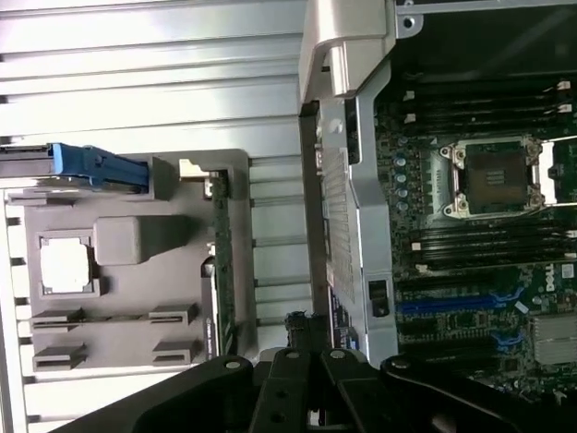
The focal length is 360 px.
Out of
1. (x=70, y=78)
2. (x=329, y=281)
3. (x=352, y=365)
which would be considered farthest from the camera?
(x=70, y=78)

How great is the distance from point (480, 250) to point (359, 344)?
0.200 meters

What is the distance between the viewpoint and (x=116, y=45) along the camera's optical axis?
1.165ft

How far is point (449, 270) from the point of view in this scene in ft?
1.117

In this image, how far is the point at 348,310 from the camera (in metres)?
0.242

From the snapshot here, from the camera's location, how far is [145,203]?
349mm

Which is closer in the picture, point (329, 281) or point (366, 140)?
point (366, 140)

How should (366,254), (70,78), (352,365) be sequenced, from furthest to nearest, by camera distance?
(70,78)
(366,254)
(352,365)

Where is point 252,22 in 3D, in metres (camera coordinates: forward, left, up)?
(0.353, 0.035, 0.189)

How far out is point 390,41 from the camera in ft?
0.636

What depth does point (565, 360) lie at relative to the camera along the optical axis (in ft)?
1.131

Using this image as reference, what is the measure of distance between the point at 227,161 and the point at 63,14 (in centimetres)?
21.8

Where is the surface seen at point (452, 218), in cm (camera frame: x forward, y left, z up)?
(34.3, -15.6, -0.2)

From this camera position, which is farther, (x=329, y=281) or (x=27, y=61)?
(x=27, y=61)

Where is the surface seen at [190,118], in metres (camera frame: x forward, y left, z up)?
(0.356, 0.096, 0.096)

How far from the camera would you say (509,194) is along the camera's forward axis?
343 millimetres

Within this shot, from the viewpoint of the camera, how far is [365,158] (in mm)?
208

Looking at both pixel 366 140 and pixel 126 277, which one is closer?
pixel 366 140

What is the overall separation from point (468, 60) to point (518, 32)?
5.8cm

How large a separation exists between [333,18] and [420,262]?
231mm

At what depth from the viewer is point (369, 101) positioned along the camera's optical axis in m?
0.208

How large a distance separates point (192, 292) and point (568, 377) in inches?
14.79

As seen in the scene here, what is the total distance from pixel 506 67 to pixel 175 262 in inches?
13.85
